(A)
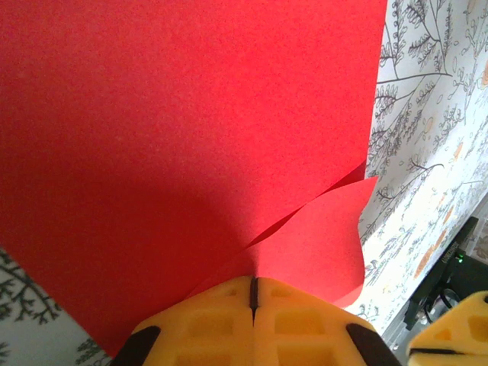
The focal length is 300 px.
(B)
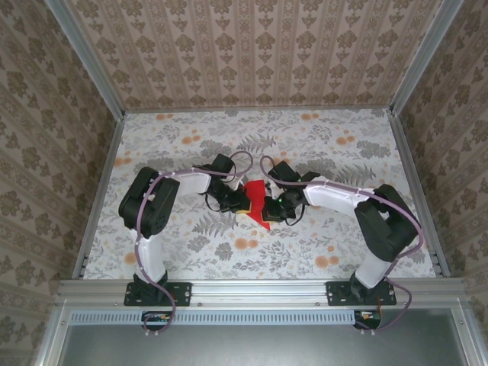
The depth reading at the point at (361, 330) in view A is 6.0 cm.
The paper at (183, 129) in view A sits 5.9 cm from the camera.
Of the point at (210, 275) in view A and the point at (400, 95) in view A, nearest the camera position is the point at (210, 275) in view A.
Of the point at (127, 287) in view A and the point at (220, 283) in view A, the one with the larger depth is the point at (220, 283) in view A.
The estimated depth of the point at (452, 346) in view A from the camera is 11.2 cm.
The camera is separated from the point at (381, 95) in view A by 10.7 cm.
